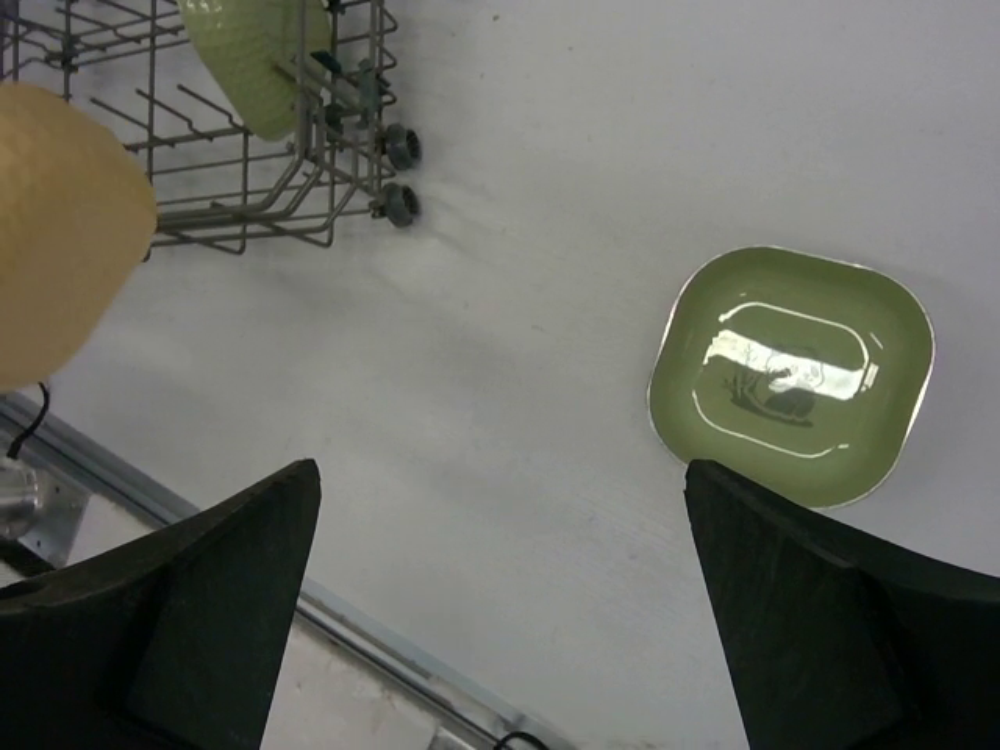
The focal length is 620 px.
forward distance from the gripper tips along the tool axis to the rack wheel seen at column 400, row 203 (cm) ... 33.6
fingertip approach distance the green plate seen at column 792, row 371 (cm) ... 17.8
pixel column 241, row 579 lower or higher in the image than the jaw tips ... lower
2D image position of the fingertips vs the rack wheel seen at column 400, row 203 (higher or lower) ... lower
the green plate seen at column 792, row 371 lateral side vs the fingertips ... right
